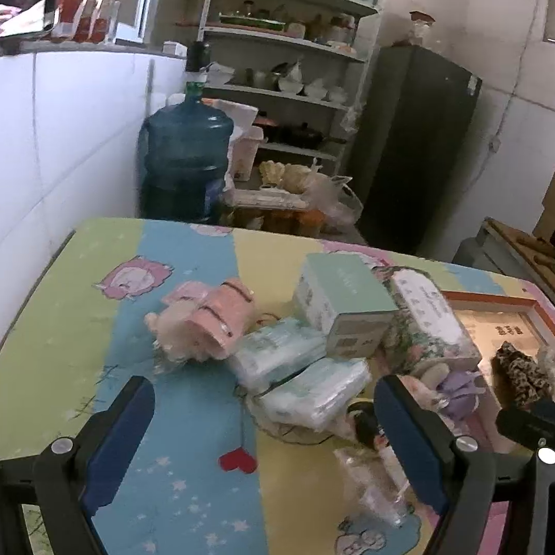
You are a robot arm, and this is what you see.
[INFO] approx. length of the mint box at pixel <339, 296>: 4 inches.
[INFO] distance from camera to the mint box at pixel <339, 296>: 11 inches.
